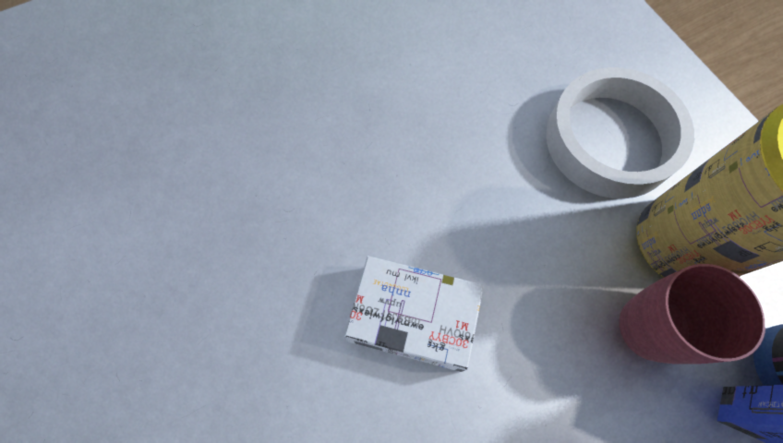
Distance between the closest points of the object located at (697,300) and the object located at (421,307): 8.8 centimeters
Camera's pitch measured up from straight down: 21 degrees
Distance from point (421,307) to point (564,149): 14.9 centimeters
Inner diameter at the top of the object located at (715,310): 4.7 centimeters
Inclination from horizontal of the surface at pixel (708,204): 90 degrees
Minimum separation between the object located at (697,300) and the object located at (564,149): 6.6 centimeters
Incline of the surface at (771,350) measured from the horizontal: 89 degrees
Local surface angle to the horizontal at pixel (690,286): 87 degrees
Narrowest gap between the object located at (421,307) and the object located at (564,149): 10.9 centimeters
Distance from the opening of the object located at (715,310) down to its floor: 5.7 centimeters
